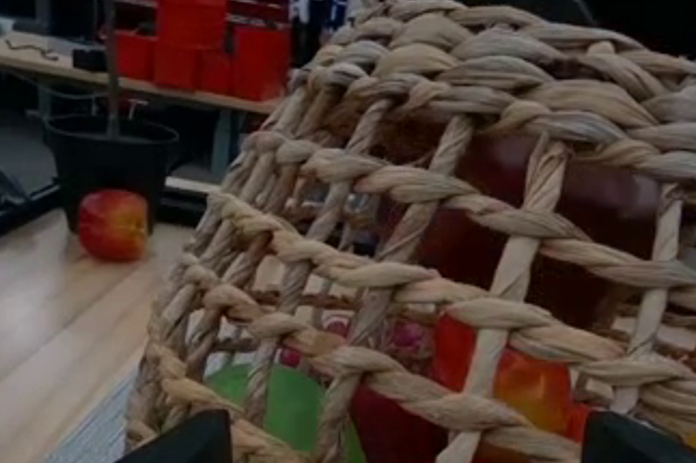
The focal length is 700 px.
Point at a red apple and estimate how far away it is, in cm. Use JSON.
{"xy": [115, 227], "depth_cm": 62.0}
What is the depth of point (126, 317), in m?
0.54
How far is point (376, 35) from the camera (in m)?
0.20
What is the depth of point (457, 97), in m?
0.16
